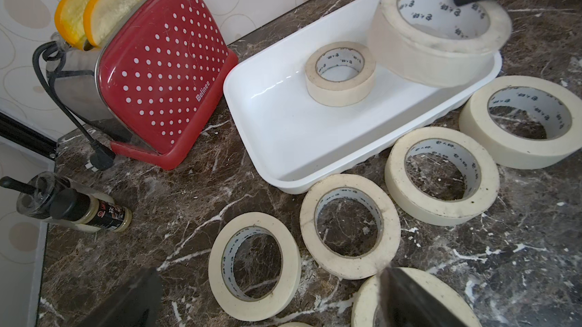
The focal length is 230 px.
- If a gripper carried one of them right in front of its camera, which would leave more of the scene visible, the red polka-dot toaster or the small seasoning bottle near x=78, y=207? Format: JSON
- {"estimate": "the small seasoning bottle"}
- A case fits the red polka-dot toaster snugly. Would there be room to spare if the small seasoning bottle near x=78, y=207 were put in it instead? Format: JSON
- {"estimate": "yes"}
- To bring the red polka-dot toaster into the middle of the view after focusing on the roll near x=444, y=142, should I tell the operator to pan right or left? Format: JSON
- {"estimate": "left"}
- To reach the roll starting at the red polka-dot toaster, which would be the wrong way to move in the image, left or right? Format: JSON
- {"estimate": "left"}
